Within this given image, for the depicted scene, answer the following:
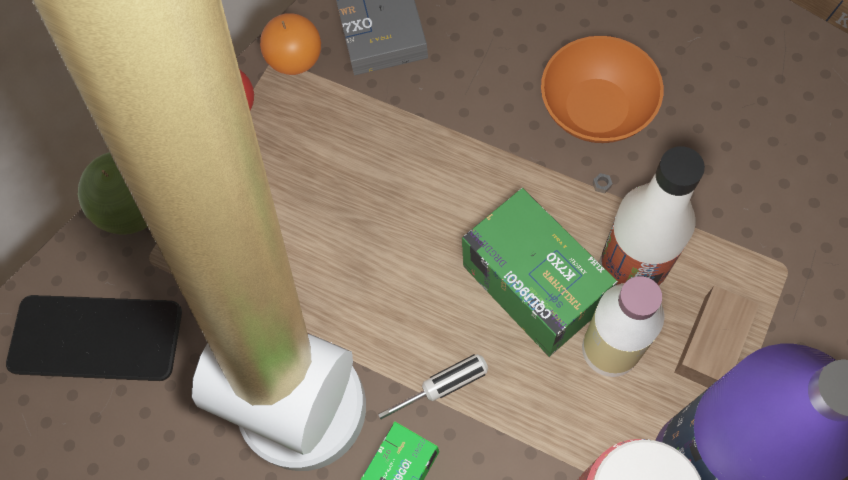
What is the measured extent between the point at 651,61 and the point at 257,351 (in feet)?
1.668

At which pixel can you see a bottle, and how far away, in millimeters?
(655, 220), 642 millimeters

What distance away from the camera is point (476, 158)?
2.823 feet

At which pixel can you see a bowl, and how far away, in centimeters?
(602, 89), 87.6 centimeters

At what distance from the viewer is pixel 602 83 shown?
87.8 cm

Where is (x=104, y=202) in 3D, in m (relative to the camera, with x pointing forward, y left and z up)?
(0.792, 0.293, 0.034)

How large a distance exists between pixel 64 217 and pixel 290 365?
750mm

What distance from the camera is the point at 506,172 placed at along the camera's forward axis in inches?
33.58

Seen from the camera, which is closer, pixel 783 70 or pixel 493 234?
pixel 493 234

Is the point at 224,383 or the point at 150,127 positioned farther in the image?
the point at 224,383

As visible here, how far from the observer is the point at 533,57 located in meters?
0.899

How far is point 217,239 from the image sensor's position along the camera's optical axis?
422mm

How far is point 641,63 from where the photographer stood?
85.5 centimetres

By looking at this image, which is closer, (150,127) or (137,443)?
(150,127)

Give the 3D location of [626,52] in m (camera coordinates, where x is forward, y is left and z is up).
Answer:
(0.860, -0.202, 0.187)

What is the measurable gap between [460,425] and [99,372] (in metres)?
0.335

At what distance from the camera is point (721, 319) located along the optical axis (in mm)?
753

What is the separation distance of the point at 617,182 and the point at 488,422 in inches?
10.46

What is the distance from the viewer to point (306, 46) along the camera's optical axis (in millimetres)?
866
